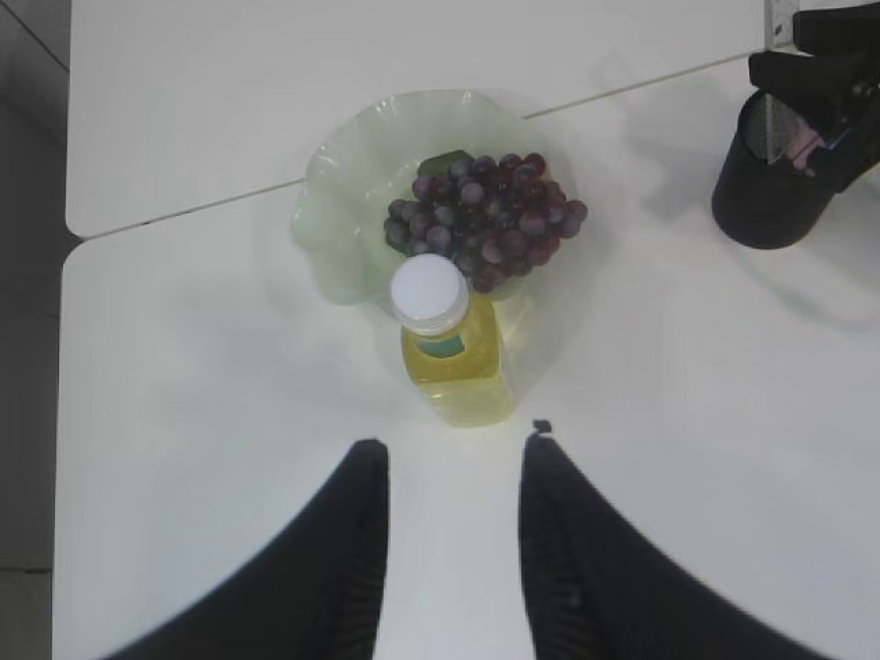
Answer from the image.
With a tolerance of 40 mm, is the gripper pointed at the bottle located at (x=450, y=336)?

no

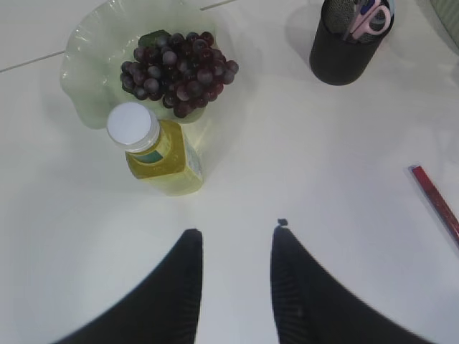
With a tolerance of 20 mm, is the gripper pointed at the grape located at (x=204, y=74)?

no

